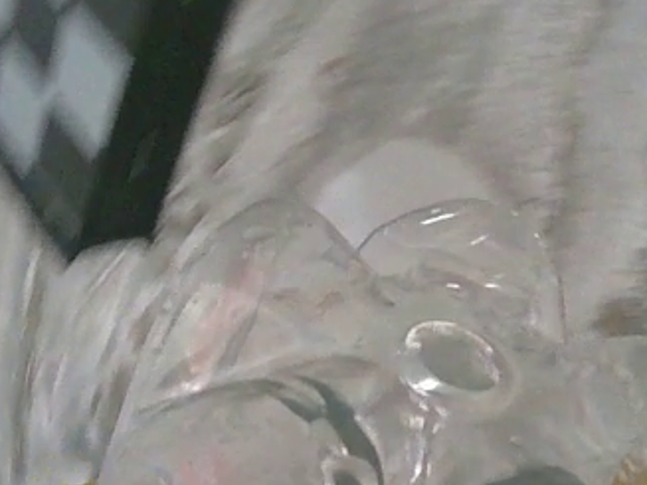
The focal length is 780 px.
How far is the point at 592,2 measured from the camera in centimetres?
19.2

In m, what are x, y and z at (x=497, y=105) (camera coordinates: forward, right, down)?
(0.217, 0.050, -0.039)

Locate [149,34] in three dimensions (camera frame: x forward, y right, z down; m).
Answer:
(0.263, -0.059, -0.070)

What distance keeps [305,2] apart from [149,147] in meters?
0.088

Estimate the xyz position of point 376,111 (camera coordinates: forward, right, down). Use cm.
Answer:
(24.8, 1.7, -4.2)

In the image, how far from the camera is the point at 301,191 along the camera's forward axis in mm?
280

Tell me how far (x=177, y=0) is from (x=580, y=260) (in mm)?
157

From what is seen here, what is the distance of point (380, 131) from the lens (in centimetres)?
24.9

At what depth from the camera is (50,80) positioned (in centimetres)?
30.7

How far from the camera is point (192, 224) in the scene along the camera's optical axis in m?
0.329

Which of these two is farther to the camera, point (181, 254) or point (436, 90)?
point (181, 254)

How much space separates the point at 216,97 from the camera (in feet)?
0.993

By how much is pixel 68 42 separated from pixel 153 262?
0.106m

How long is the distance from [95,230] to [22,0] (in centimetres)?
9.5

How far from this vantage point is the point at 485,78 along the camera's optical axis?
218mm

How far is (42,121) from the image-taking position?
317 mm

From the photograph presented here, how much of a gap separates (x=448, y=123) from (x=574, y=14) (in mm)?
50

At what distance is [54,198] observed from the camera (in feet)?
1.060

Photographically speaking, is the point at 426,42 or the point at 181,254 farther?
the point at 181,254

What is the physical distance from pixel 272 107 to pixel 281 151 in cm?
1.6
